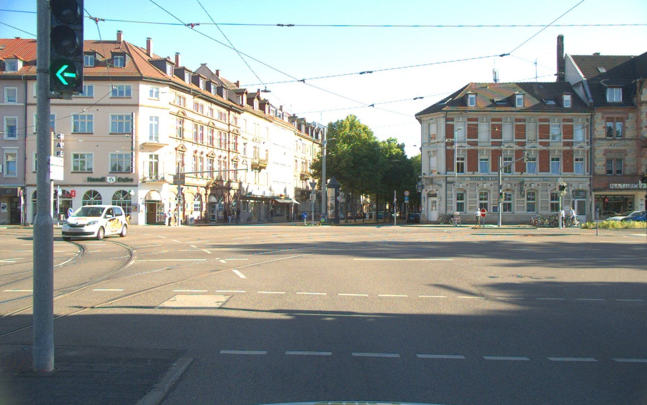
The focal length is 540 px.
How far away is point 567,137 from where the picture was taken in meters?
56.9

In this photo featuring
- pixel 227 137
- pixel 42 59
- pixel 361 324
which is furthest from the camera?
pixel 227 137

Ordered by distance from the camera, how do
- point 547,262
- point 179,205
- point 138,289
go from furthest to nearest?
1. point 179,205
2. point 547,262
3. point 138,289

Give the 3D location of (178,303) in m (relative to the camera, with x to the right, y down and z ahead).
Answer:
(-2.21, 1.47, 8.00)

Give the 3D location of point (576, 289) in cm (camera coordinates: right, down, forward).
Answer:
(475, 165, 1044)

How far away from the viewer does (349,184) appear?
72.6m

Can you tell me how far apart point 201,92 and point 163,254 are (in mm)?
50106

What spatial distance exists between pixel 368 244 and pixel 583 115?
45.0 m

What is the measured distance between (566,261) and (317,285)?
28.8ft

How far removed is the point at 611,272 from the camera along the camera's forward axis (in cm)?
1309

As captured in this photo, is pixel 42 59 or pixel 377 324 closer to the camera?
pixel 42 59

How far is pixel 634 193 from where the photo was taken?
56.9m

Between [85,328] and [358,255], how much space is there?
10557 mm

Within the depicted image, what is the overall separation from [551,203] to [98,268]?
173 feet

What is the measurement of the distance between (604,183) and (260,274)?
179 ft

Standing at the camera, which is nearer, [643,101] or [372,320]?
[372,320]

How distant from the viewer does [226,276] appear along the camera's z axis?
11.1 m

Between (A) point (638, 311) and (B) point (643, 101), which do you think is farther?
(B) point (643, 101)

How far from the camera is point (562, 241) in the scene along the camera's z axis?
23469mm

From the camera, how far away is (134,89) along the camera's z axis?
55880 millimetres

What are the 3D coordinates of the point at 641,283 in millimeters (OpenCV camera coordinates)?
(6482, 1665, 11275)

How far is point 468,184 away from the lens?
5652cm

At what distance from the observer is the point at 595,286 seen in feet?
35.3
